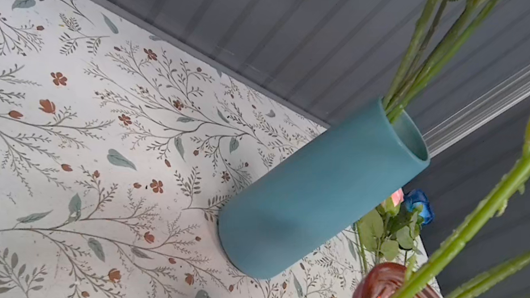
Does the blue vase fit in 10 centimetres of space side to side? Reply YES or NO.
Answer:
YES
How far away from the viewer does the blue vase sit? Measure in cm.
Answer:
around 34.6 centimetres
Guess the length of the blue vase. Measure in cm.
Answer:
around 22.3 centimetres
